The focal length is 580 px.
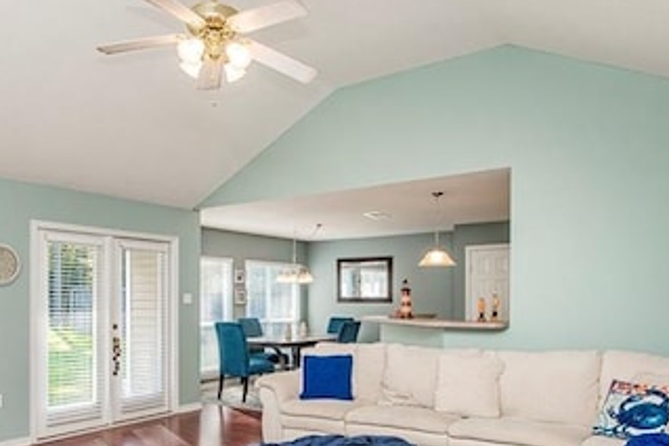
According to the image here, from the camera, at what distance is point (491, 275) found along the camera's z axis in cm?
823

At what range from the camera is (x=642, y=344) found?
167 inches

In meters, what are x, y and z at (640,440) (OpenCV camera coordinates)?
(1.33, 0.96, 2.53)

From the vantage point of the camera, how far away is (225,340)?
24.3ft

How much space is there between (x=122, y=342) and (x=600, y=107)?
4.83m

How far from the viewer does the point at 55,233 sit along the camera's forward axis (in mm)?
5412

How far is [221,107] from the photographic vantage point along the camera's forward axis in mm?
5243

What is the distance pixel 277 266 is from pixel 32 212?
5480mm

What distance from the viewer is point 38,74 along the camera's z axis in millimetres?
4086

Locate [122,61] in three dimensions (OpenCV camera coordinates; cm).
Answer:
(-153, -113, 426)

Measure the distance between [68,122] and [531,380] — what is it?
4023mm

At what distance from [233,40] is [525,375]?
116 inches

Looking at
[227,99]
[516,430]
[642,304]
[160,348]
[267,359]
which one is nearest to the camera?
[516,430]

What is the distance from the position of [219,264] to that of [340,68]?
495cm

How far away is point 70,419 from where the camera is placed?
5.27 m

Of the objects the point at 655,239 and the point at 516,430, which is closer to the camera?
the point at 516,430

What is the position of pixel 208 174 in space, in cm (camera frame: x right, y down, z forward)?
(-136, -48, 623)

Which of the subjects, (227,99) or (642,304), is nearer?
(642,304)

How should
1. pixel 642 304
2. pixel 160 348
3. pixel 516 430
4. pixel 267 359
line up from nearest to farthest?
pixel 516 430, pixel 642 304, pixel 160 348, pixel 267 359

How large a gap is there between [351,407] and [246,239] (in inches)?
225

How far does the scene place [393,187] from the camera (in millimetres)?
5588

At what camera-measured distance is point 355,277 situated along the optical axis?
1042cm

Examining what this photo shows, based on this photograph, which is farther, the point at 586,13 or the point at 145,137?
the point at 145,137
